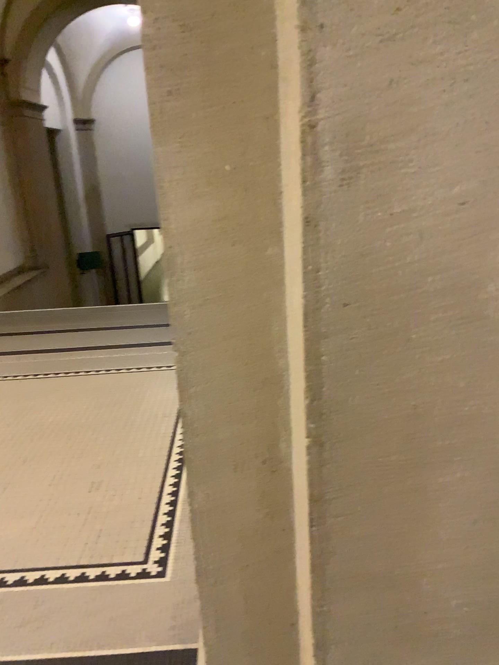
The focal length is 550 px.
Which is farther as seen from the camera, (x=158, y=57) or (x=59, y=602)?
(x=59, y=602)

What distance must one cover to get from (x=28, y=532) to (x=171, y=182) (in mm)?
2200

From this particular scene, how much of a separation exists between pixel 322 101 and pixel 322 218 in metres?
0.13

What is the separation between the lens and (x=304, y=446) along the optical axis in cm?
82

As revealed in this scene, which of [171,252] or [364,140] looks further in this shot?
[171,252]

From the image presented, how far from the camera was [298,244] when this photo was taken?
71 cm

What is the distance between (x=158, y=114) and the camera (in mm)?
771

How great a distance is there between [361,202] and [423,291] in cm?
13

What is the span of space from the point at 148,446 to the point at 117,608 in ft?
3.94

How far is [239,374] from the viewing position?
0.89 m

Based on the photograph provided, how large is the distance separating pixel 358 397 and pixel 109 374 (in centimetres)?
382

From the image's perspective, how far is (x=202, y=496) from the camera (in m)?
0.95

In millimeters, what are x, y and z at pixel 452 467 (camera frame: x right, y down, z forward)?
(275, 192, 743)

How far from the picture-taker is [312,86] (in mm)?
613

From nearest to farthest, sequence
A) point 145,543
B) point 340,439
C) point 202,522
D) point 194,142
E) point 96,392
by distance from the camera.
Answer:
point 340,439 → point 194,142 → point 202,522 → point 145,543 → point 96,392

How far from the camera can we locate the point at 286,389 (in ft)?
2.87

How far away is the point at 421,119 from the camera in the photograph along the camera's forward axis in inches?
24.1

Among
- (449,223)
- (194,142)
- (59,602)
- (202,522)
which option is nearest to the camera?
(449,223)

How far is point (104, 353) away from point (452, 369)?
4.33 m

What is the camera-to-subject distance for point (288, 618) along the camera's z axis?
1.02m

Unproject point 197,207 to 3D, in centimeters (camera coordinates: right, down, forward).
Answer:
(-7, -17, 81)

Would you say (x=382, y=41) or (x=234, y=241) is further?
(x=234, y=241)

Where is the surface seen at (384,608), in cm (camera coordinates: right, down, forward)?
(20, 42, 81)
